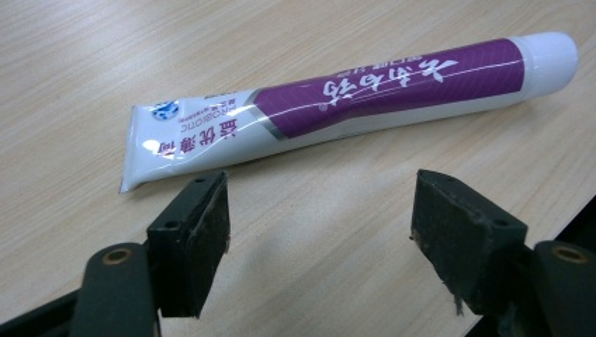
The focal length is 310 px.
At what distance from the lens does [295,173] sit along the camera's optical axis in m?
0.140

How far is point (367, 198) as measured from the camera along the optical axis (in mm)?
132

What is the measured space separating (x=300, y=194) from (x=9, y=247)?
0.130 metres

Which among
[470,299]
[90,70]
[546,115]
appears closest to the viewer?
[470,299]

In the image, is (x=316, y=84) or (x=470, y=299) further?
(x=316, y=84)

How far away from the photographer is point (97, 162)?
15.0 centimetres

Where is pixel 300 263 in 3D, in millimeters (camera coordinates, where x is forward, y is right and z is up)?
(122, 1, -38)

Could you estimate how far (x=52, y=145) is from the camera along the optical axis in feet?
0.516

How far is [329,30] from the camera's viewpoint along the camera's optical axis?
0.595ft

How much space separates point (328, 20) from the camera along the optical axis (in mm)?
185

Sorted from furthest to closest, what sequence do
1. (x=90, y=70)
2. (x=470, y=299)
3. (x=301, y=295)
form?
(x=90, y=70), (x=301, y=295), (x=470, y=299)

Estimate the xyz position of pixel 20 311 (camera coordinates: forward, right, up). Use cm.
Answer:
(12.1, -11.1, -5.7)

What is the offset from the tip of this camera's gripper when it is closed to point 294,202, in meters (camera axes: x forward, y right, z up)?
(0.020, -0.011, -0.007)

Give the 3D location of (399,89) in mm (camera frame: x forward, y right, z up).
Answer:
(124, 41, 32)

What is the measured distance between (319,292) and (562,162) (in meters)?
0.121

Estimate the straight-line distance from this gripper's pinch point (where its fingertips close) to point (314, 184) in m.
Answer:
0.023

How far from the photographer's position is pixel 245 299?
11.7 cm

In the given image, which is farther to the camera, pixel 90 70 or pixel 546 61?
pixel 90 70

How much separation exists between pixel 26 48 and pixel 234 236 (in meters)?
0.192

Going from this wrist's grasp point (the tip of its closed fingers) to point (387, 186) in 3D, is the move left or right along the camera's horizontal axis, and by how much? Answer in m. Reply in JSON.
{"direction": "right", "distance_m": 0.029}

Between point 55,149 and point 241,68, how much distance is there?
0.345ft

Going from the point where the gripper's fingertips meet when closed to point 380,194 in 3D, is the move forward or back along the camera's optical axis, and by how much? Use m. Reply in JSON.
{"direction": "forward", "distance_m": 0.019}

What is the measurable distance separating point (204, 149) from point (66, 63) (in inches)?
4.98

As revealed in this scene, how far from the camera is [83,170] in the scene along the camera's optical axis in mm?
149

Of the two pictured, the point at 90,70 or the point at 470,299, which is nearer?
the point at 470,299

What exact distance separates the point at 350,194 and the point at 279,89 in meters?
0.056

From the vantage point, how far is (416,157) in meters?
0.139
